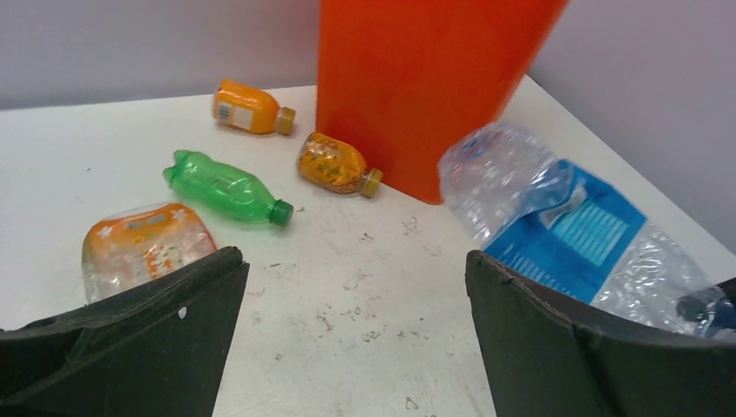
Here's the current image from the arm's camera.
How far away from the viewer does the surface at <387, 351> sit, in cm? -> Close to 40.8 centimetres.
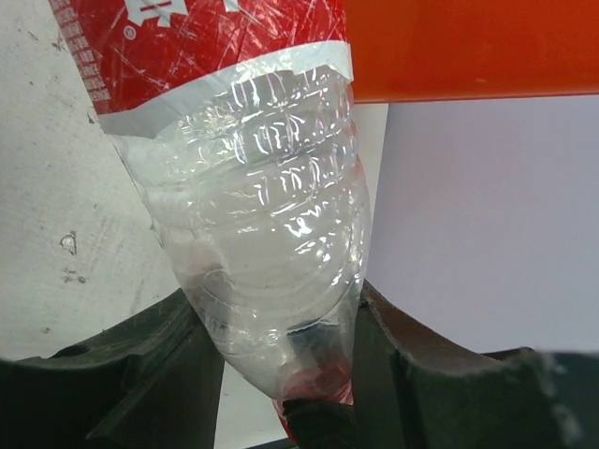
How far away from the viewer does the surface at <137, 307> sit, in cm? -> Close to 29.1 centimetres.
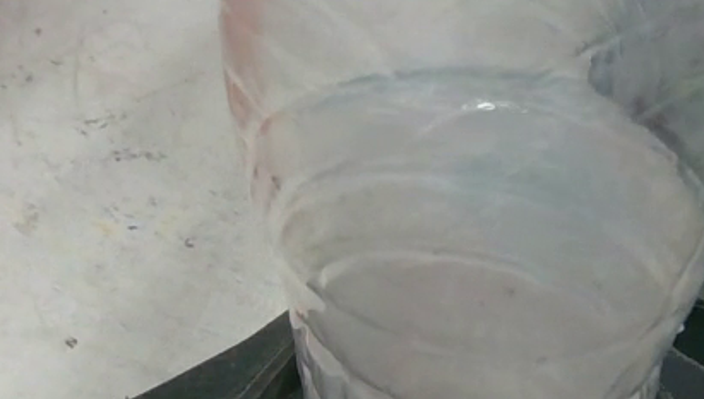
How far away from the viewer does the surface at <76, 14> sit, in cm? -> Close to 52.5 centimetres.
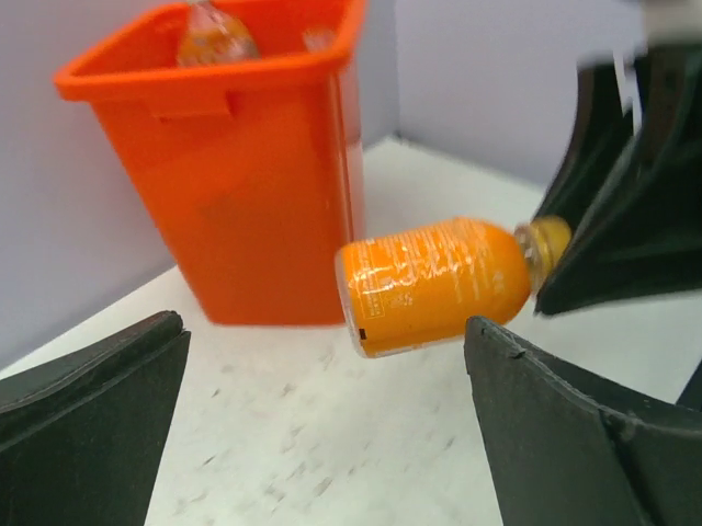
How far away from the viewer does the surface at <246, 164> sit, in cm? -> Close to 49.0 centimetres.
